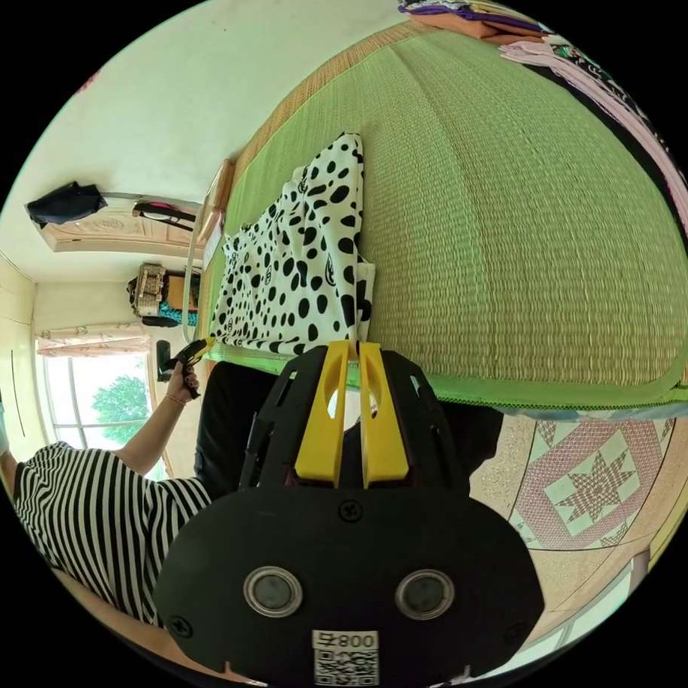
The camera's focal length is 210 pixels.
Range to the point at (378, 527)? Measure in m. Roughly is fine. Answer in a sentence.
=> The range from the camera to the point at (378, 527) is 0.04 meters.
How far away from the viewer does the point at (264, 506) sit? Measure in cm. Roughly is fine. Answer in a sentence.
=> In camera coordinates, the point at (264, 506) has a depth of 4 centimeters.
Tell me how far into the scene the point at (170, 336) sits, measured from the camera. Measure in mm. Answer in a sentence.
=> From the lens, the point at (170, 336) is about 2599 millimeters away.
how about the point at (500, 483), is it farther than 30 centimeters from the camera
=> yes
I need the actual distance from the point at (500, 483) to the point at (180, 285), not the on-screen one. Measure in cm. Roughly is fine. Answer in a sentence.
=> distance from the point at (500, 483) to the point at (180, 285) is roughly 339 centimeters
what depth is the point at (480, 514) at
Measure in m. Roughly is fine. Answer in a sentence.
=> In this image, the depth of the point at (480, 514) is roughly 0.04 meters.
